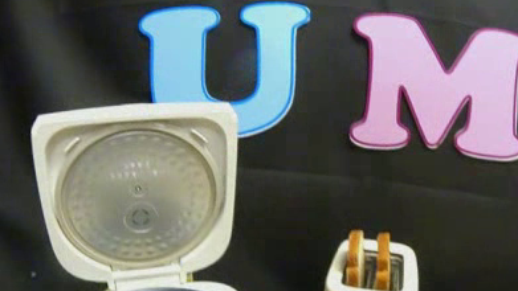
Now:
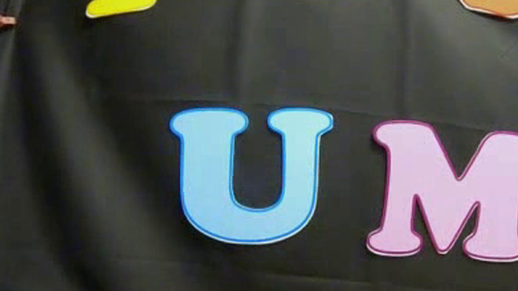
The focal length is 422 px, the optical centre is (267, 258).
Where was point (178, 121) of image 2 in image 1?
[147, 21]
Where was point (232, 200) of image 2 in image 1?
[205, 94]
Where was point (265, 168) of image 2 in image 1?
[239, 62]
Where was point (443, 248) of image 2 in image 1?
[432, 142]
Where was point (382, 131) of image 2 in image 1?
[363, 23]
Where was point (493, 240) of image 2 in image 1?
[486, 136]
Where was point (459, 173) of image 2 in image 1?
[447, 67]
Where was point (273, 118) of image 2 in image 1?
[246, 12]
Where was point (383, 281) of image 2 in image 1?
[368, 176]
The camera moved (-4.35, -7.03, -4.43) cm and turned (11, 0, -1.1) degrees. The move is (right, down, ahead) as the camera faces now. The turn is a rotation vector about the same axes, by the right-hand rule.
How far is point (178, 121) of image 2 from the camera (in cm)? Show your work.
Same point in image 1: (147, 21)
Lens distortion: too large to triangulate
Depth ≈ 82.5 cm
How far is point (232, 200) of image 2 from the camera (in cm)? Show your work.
Same point in image 1: (205, 94)
Lens distortion: too large to triangulate
Depth ≈ 83.8 cm
